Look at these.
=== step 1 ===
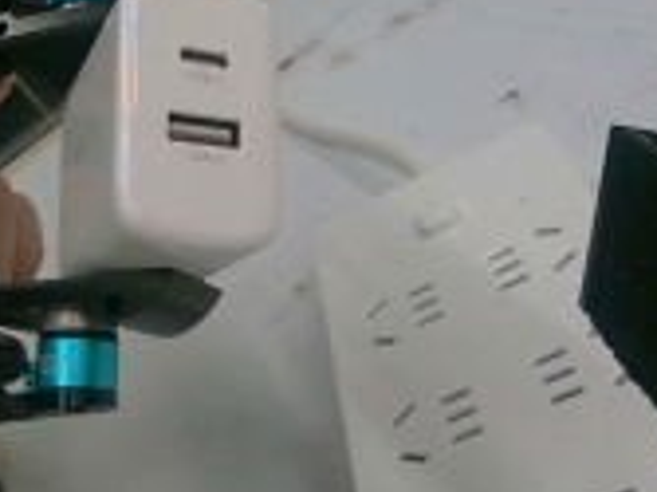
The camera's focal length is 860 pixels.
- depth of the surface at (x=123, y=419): 33 cm
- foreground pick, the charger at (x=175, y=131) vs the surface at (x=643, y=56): the charger at (x=175, y=131)
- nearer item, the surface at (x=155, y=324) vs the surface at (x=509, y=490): the surface at (x=155, y=324)
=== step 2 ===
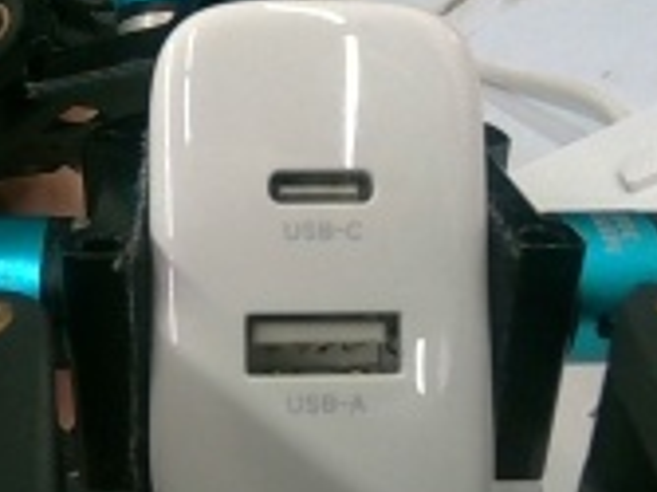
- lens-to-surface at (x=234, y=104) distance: 8 cm
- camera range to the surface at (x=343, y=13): 9 cm
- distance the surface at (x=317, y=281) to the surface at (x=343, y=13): 3 cm
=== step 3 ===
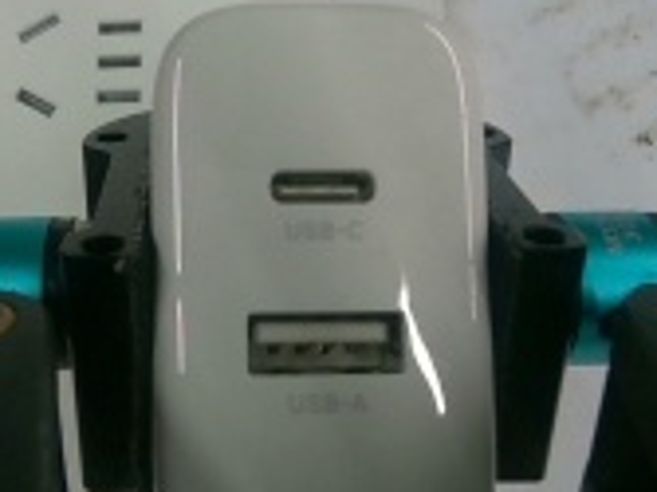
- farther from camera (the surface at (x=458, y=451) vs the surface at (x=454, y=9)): the surface at (x=454, y=9)
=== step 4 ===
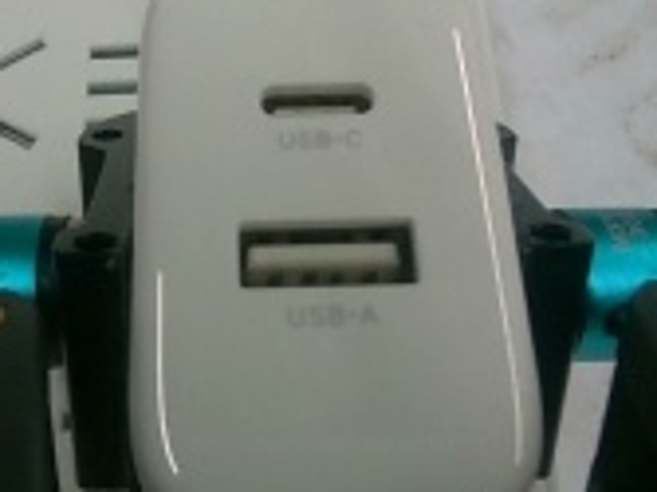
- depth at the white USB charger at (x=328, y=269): 8 cm
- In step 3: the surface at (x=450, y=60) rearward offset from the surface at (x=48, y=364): 3 cm
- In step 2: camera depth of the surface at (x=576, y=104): 33 cm
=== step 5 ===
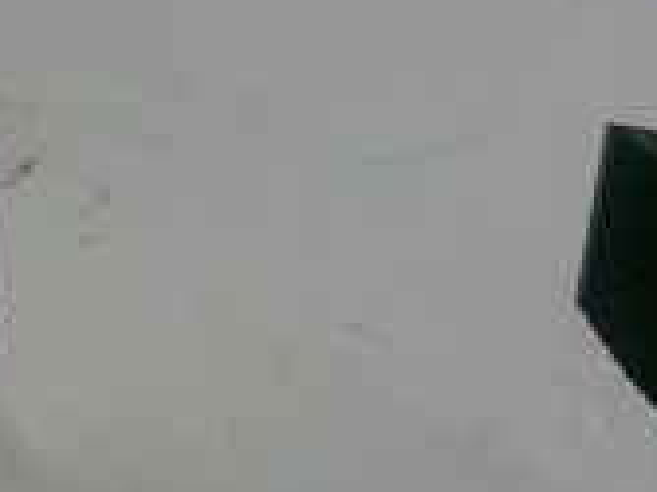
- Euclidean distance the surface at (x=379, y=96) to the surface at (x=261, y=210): 7 cm
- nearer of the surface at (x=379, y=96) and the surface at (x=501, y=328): the surface at (x=501, y=328)
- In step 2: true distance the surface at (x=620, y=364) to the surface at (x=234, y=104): 4 cm
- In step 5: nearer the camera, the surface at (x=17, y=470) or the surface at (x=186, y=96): the surface at (x=17, y=470)
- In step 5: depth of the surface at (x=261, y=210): 26 cm
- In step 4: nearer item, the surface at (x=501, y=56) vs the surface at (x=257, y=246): the surface at (x=257, y=246)
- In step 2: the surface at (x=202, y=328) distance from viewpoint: 8 cm
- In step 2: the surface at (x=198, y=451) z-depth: 8 cm
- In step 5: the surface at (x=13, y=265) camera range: 24 cm
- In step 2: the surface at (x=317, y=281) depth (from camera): 8 cm
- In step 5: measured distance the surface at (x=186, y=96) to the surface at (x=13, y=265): 10 cm
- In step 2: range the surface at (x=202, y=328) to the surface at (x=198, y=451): 1 cm
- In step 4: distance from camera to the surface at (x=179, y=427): 7 cm
